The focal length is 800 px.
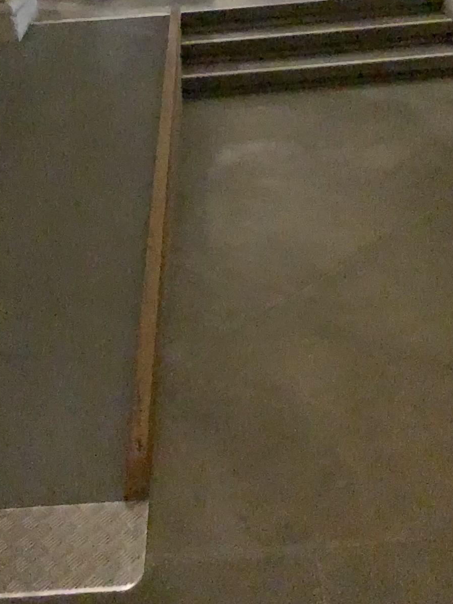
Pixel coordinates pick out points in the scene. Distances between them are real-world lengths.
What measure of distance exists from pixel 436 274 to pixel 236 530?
4.61ft

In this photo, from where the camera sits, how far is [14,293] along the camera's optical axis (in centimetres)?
282

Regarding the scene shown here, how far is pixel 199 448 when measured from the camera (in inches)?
87.5

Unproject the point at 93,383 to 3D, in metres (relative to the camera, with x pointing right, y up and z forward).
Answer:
(-0.40, -0.24, 2.40)

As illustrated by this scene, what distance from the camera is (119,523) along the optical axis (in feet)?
6.50

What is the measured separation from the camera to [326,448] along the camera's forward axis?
2.18 metres

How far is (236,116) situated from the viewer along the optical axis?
187 inches

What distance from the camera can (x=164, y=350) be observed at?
8.66 feet

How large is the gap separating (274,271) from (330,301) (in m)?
0.31

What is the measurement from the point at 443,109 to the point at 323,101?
0.73 meters

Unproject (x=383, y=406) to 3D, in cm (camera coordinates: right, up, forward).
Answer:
(45, -30, 232)

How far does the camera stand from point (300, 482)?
2.08 meters

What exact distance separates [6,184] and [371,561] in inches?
94.3

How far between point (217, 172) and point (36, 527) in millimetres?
2351

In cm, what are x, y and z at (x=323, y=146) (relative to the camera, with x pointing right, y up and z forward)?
(51, 82, 419)

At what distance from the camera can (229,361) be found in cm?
256

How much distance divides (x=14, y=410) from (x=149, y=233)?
100cm

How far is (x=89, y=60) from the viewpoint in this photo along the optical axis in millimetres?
4820
